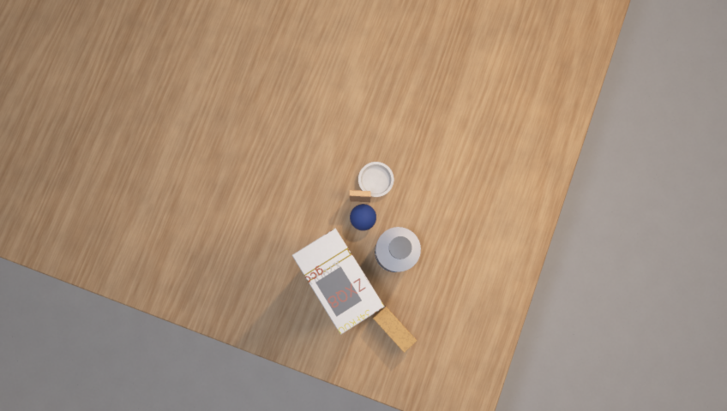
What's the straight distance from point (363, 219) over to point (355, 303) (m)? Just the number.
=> 0.214
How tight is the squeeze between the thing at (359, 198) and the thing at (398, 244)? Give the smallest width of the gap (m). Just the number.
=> 0.057
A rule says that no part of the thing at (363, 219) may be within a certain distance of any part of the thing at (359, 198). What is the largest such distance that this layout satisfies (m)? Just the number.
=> 0.006
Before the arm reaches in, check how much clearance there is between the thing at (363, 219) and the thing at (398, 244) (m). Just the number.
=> 0.021
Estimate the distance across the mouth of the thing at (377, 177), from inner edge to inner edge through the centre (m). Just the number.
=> 0.048
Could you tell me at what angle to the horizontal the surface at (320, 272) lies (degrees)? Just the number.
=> 0
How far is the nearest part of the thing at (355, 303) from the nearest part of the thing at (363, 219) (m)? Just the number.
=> 0.026
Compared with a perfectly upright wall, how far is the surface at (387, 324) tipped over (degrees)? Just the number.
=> 90
